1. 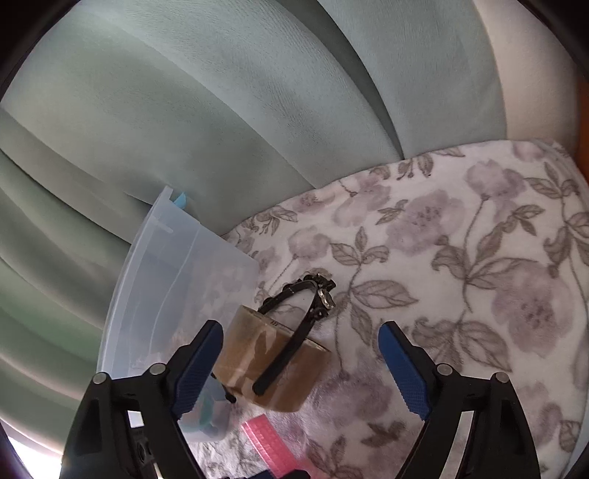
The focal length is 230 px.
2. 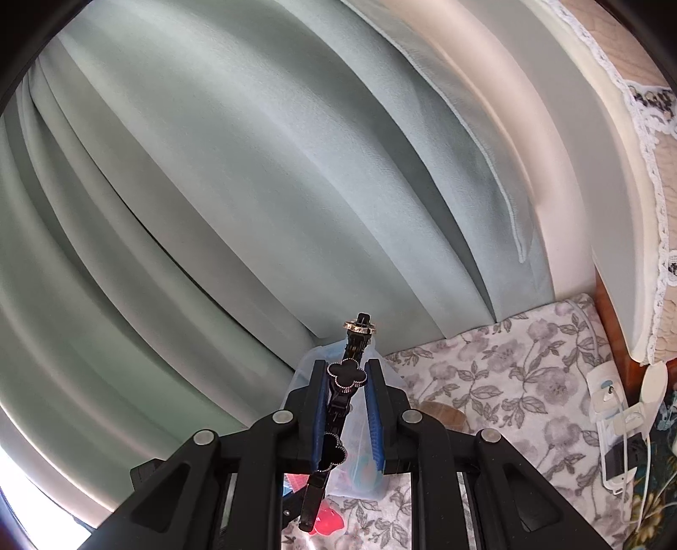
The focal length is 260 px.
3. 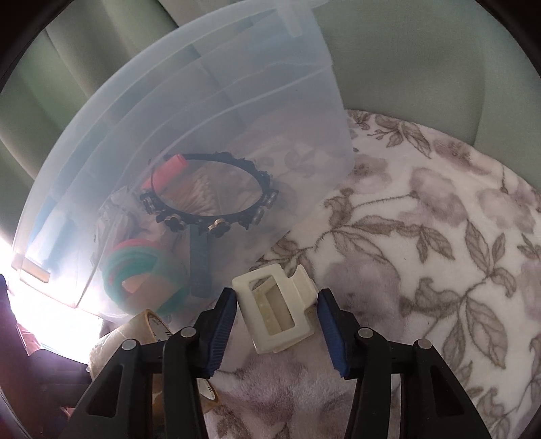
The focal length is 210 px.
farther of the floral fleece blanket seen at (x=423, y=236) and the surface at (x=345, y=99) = surface at (x=345, y=99)
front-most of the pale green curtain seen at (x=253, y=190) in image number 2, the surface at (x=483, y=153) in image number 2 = surface at (x=483, y=153) in image number 2
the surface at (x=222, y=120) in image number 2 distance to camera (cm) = 27
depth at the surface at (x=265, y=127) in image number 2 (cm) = 28
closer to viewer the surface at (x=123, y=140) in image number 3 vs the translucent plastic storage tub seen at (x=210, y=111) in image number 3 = surface at (x=123, y=140) in image number 3
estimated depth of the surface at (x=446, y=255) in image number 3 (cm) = 8
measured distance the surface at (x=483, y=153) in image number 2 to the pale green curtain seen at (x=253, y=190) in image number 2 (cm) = 31
